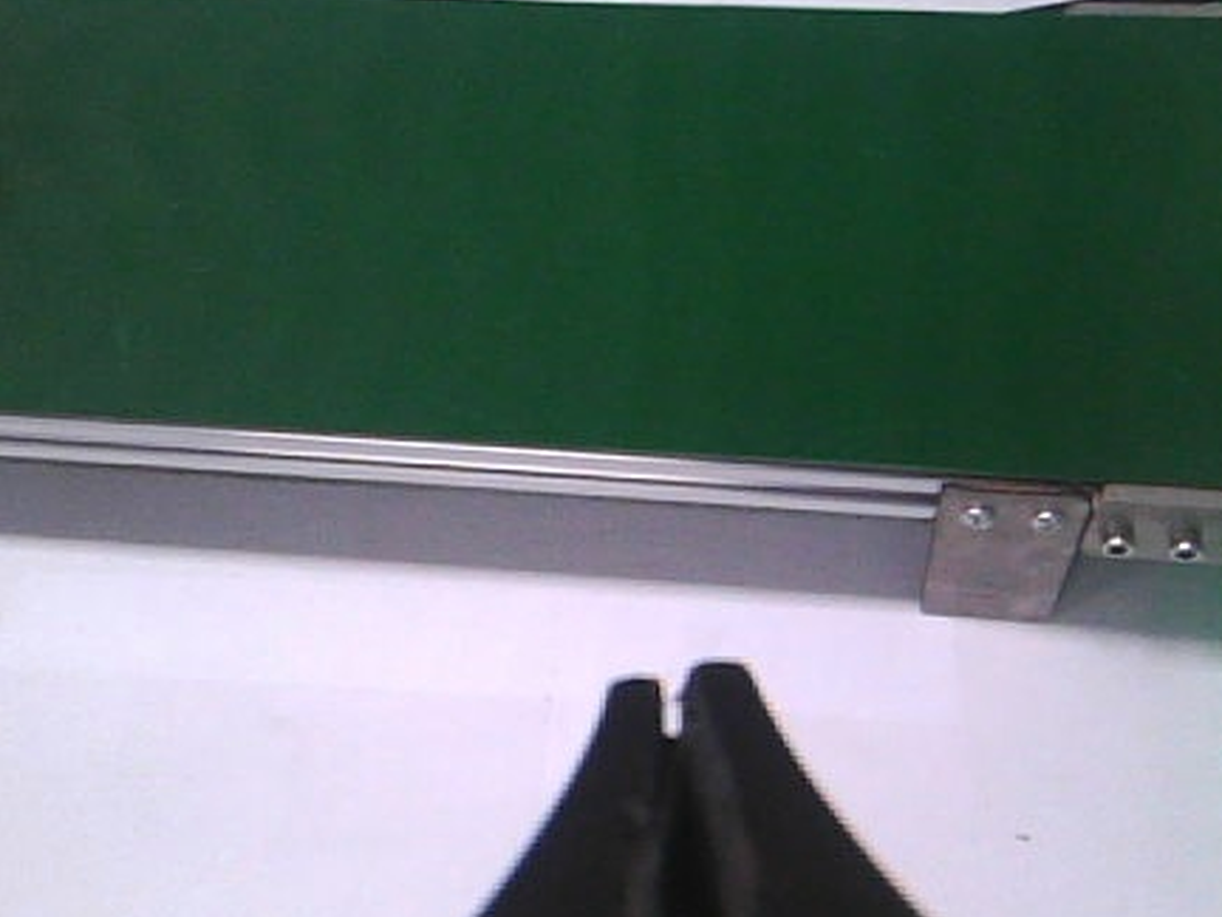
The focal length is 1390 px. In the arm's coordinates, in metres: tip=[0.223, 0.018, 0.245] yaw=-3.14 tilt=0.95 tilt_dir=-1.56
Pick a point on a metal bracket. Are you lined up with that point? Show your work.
Metal bracket: at (1005, 536)
Where the gripper would land if it went straight down: below the picture
Gap right in the picture ≈ 0.071 m
Gap up in the picture ≈ 0.118 m
Picture right, in the arm's axes = (cos(yaw), sin(yaw)) = (cos(-3.14), sin(-3.14)) = (-1.000, -0.002)
Picture up, in the arm's axes = (-sin(yaw), cos(yaw)) = (0.002, -1.000)
Move = gap right × picture right + gap up × picture up = 0.071 × (-1.000, -0.002) + 0.118 × (0.002, -1.000) = (-0.071, -0.118) m
New position = tip + move = (0.223, 0.018) + (-0.071, -0.118) = (0.152, -0.100) m
Length of the move = √((-0.071)² + (-0.118)²) = 0.138 m
Lined up (within 0.02 m)? 0.138 ≥ 0.02, so no
